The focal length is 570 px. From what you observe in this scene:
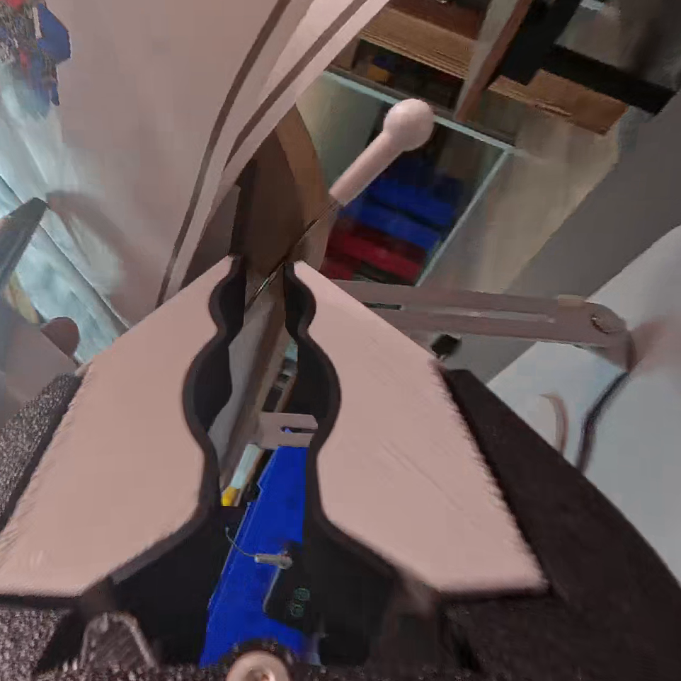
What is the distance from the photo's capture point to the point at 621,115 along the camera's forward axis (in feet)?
7.692

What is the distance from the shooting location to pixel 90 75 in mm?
135

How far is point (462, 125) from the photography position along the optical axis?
3.918 m

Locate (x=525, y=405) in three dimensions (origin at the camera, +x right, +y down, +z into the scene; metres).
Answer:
(0.094, 0.034, 0.322)

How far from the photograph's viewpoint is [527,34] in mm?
1517

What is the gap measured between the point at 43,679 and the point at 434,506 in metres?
0.048

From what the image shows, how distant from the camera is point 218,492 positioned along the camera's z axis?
3.05 inches

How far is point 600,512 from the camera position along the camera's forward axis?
0.078 m

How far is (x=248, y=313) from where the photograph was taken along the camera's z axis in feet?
0.518

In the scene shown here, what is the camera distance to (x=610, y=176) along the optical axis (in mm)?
372

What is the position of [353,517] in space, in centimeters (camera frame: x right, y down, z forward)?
(0.1, 2.2, 7.3)

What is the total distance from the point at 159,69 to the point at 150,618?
0.110m

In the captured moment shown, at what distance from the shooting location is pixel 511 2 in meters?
1.443

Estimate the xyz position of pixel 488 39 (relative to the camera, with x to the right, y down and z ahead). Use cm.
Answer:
(39.0, -84.0, 161.9)
